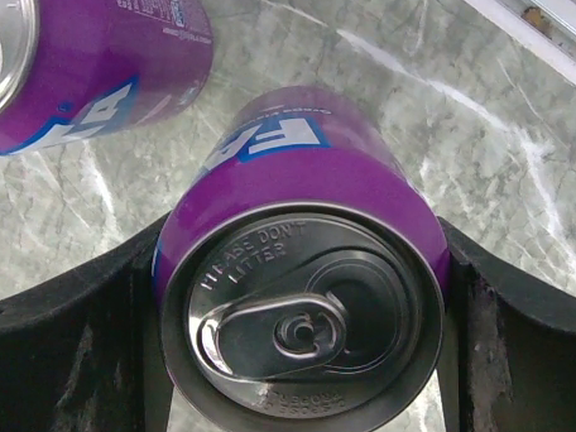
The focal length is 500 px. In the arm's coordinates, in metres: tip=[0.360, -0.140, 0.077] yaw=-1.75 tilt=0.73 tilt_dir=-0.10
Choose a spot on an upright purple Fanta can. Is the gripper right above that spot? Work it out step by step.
Upright purple Fanta can: pixel (300, 245)
Where the gripper would land: (322, 220)
Gap right in the picture ≈ 0.001 m
Gap up in the picture ≈ 0.010 m (measured parallel to the ground, though from here the point appears below the landing spot)
Picture right, in the arm's axes = (cos(yaw), sin(yaw)) = (cos(-1.75), sin(-1.75)) = (-0.178, -0.984)
Picture up, in the arm's axes = (-sin(yaw), cos(yaw)) = (0.984, -0.178)
Move = gap right · picture right + gap up · picture up = 0.001 · (-0.178, -0.984) + 0.010 · (0.984, -0.178) = (0.010, -0.003) m
Target = tip + move = (0.360, -0.140) + (0.010, -0.003) = (0.370, -0.143) m
Distance to move = √(0.010² + (-0.003)²) = 0.010 m
Lined up (within 0.02 m)? 0.010 < 0.02, so yes
